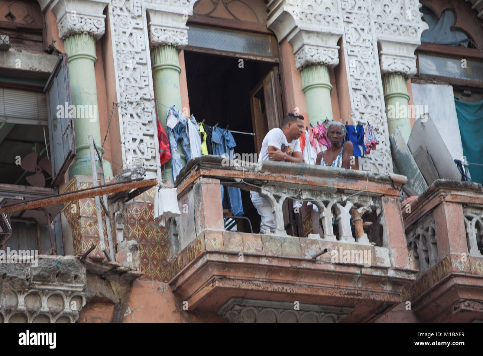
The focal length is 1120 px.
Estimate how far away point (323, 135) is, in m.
14.82
